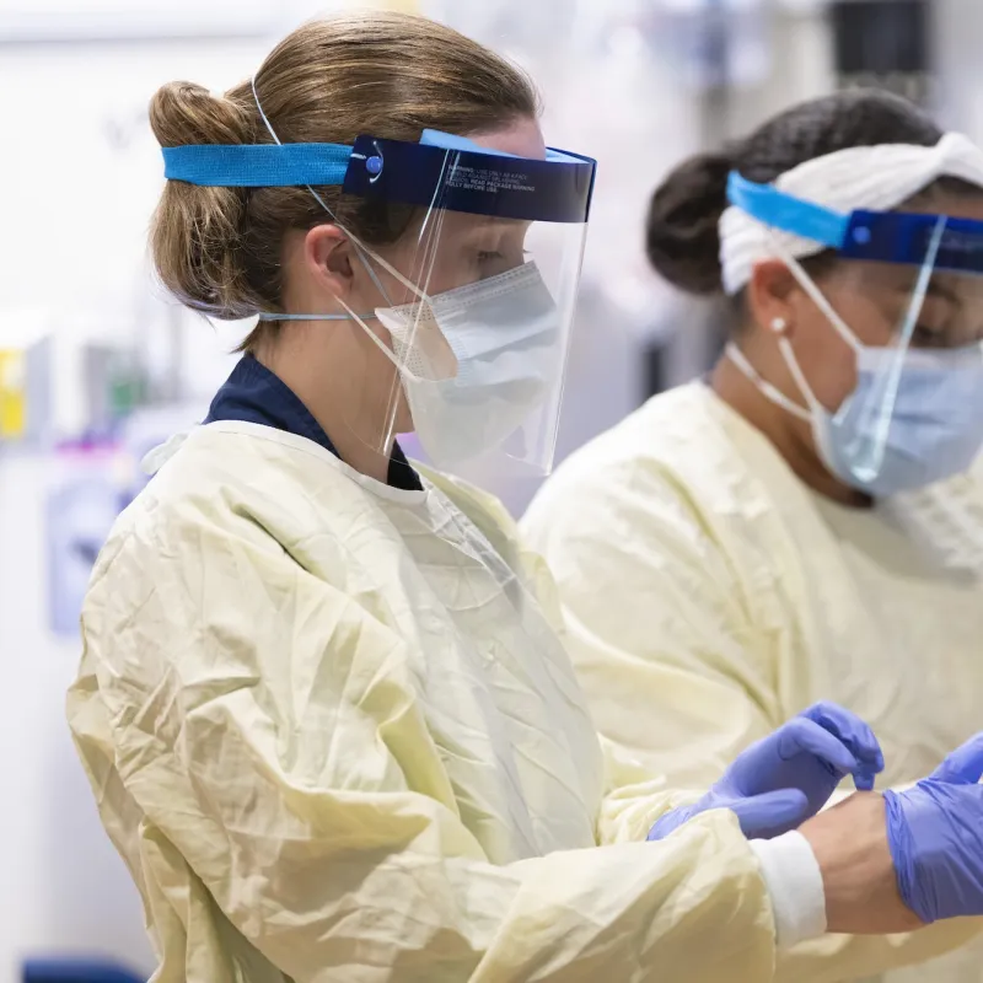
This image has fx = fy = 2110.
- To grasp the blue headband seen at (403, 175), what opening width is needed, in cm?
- 4 centimeters.
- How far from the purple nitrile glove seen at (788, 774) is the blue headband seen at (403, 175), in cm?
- 45 centimeters.
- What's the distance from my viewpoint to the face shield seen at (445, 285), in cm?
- 127 centimeters.
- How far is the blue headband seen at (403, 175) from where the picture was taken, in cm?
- 124 centimeters.
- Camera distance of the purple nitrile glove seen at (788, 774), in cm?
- 133 centimeters.
